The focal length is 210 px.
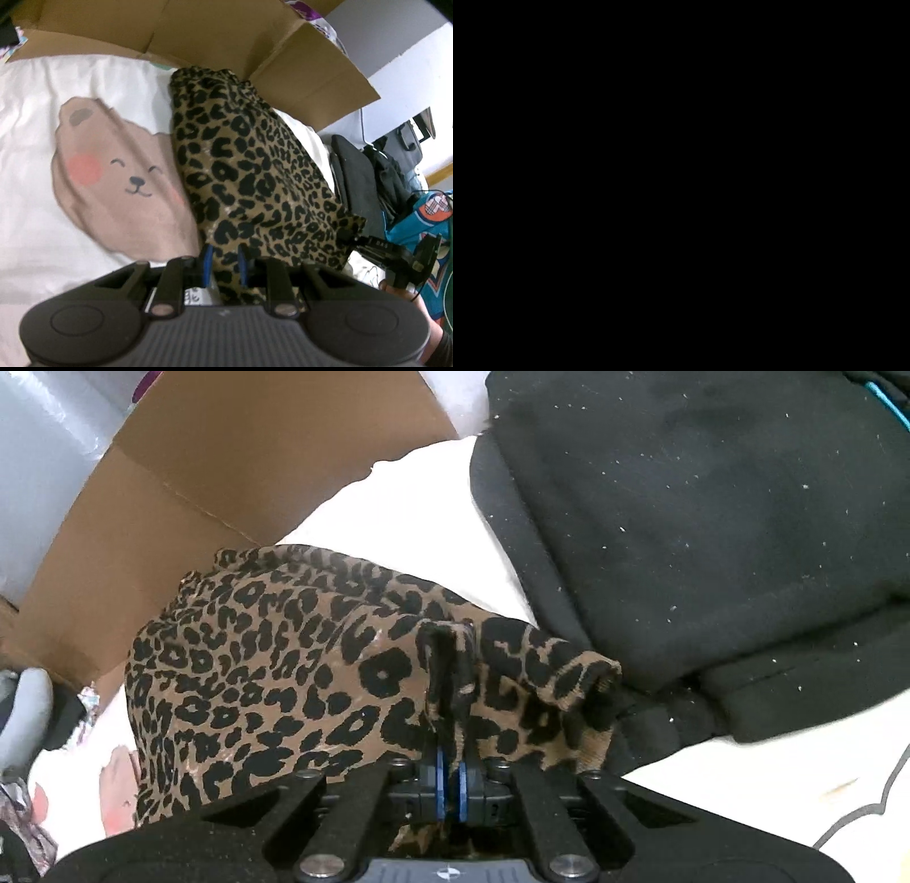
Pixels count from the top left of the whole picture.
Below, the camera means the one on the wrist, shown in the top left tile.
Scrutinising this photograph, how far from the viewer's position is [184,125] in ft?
0.74

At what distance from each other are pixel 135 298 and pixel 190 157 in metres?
0.17

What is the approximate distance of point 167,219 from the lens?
191 millimetres

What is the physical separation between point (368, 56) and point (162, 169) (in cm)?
50.2

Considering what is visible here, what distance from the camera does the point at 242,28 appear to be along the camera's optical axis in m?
0.26

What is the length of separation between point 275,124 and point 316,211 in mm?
142

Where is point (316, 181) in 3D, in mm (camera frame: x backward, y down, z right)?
(-313, -29, 144)

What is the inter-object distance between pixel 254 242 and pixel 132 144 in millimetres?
165

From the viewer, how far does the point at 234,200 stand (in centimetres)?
21.1

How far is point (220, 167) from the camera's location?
219 millimetres

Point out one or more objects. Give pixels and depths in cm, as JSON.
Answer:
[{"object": "cardboard box", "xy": [297, 65], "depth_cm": 30.5}, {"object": "leopard-print garment", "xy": [249, 169], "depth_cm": 22.5}, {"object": "bear-print sheet", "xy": [113, 175], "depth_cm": 18.0}]

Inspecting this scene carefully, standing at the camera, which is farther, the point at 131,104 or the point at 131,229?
the point at 131,104

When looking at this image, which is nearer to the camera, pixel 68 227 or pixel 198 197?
pixel 68 227

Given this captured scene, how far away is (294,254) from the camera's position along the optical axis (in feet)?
0.81

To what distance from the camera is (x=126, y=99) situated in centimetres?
22.2

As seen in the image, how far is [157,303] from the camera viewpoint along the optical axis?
62 mm

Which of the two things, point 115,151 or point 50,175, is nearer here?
point 50,175

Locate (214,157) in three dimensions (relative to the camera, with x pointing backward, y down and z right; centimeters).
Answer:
(-21.9, -4.3, -1.2)
